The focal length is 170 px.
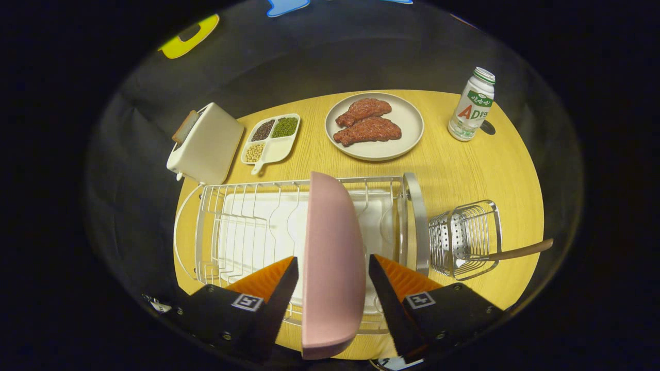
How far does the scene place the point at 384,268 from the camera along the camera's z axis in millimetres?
114

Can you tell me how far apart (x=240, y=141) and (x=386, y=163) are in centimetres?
43.3

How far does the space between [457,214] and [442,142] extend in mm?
167

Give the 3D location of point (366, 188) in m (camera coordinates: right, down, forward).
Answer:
(0.043, -0.006, 0.231)

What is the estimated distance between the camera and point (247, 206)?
1.088 ft

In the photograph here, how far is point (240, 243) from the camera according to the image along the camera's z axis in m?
0.309

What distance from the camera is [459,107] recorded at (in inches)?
7.97

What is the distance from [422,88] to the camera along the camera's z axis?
0.336m

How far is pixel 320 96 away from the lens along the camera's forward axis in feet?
1.389

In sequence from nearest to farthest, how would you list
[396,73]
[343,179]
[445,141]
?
[343,179] < [445,141] < [396,73]

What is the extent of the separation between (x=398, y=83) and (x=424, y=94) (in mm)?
81

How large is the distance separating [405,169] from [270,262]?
317 millimetres

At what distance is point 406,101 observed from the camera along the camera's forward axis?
30.1 cm

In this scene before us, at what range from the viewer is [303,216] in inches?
11.47

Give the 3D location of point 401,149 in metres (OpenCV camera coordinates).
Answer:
(0.122, -0.091, 0.289)

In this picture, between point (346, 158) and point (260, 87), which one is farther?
point (260, 87)

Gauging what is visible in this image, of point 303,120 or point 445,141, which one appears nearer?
point 445,141

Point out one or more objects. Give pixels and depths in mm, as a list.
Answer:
- dish rack (247, 226): 316 mm
